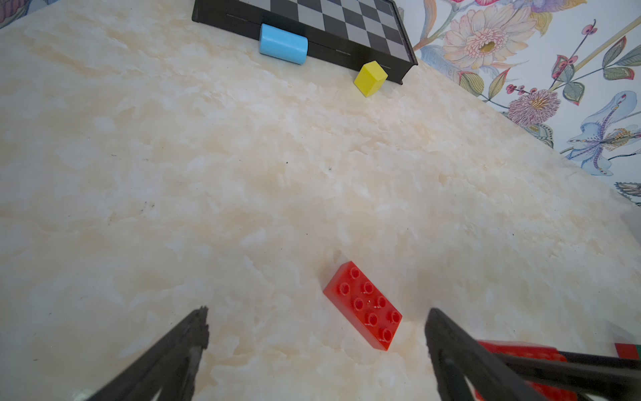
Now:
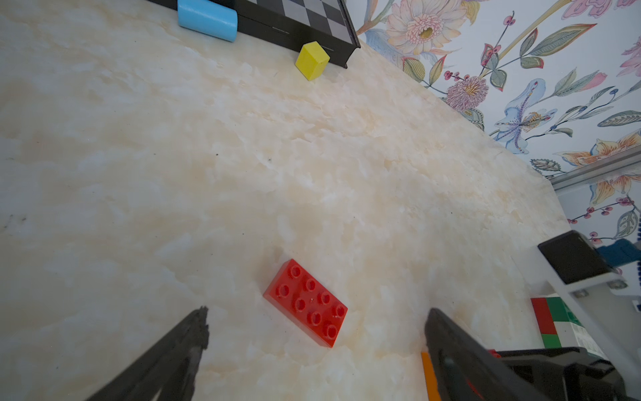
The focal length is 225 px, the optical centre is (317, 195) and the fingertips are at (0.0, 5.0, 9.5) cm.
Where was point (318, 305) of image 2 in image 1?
[375, 308]
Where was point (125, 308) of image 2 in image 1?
[216, 285]
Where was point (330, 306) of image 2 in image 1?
[386, 310]
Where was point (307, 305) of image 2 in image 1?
[365, 306]
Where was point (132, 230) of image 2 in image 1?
[223, 221]
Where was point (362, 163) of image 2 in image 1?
[416, 176]
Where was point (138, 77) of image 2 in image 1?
[229, 96]
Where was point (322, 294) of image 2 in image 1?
[378, 297]
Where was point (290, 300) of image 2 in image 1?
[350, 298]
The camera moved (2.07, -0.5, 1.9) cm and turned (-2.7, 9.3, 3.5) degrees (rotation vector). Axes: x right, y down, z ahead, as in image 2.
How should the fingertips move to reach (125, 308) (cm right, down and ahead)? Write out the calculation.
In image 1: (216, 285)
Lens distortion: small
Without the rotation = (216, 285) rotated by (2.7, -9.3, -3.5) degrees = (177, 288)
Shift in x = 177 - 125 = 52 px
Pixels from centre = 177 - 317 = -140 px
Depth = (focal length * move right - pixels from centre * move ahead) / shift = (225 * 2.07 - (-140) * 1.9) / 52 = (465.75 - (-266)) / 52 = 731.75 / 52 = 14.1 cm
Right of the camera ~ -12.1 cm
Down from the camera ~ 6.6 cm
Offset = (right, down, depth) - fingertips = (-12.1, 6.6, 14.1) - (0.0, 5.0, 9.5) = (-12.1, 1.6, 4.6) cm
Between the fingers? no
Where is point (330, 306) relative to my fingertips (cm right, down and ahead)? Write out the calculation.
In image 1: (386, 310)
Lens distortion: small
Without the rotation = (386, 310) rotated by (2.7, -9.3, -3.5) degrees = (353, 290)
Shift in x = 353 - 330 = 23 px
Pixels from centre = 353 - 317 = 36 px
Depth = (focal length * move right - pixels from centre * move ahead) / shift = (225 * 2.07 - 36 * 1.9) / 23 = (465.75 - 68.4) / 23 = 397.35 / 23 = 17.3 cm
Right of the camera ~ 1.0 cm
Down from the camera ~ 8.0 cm
Offset = (right, down, depth) - fingertips = (1.0, 8.0, 17.3) - (0.0, 5.0, 9.5) = (1.0, 3.0, 7.8) cm
Between the fingers? no
